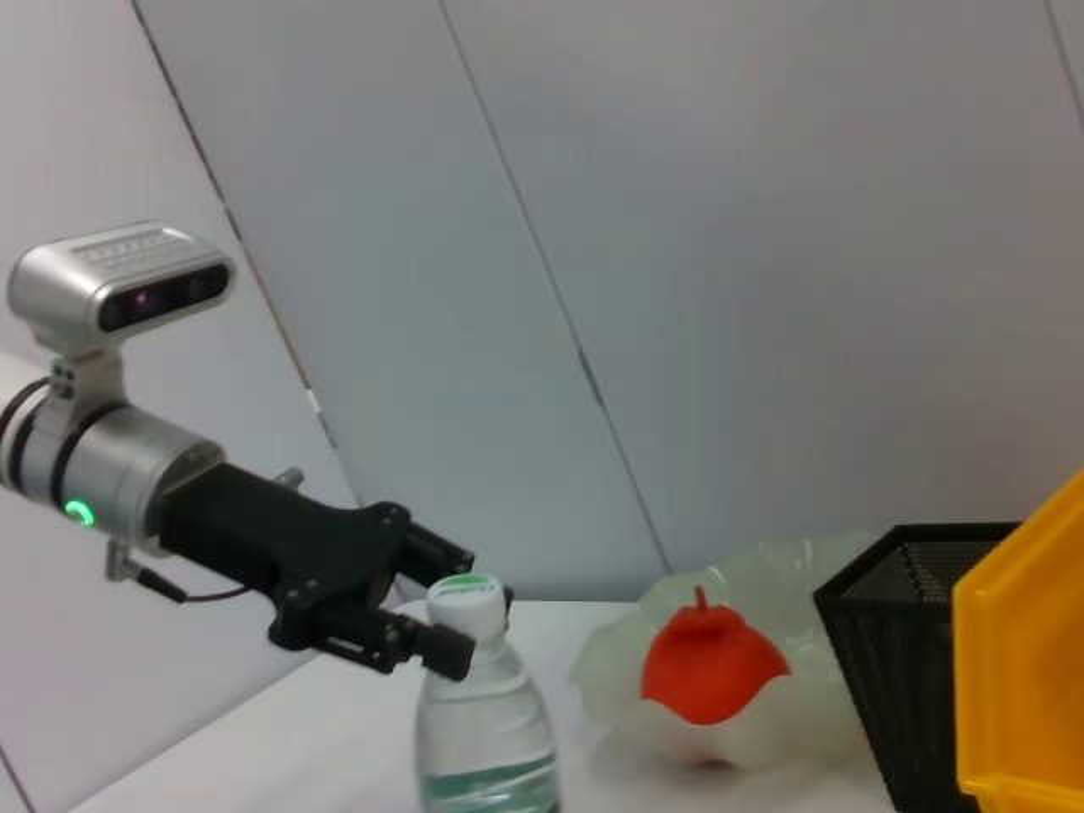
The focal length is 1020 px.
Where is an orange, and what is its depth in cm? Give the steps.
Pixel: (713, 663)
Opposite edges: (674, 711), (747, 625)
Size in the image = sqrt((747 - 674)^2 + (711 - 625)^2) = 113 px
True size: about 6.2 cm
Distance = focal length * true size / size in the image = 1020 * 6.2 / 113 = 56.0 cm
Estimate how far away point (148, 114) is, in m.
1.026
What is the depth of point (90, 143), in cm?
98.5
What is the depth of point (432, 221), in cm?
86.9
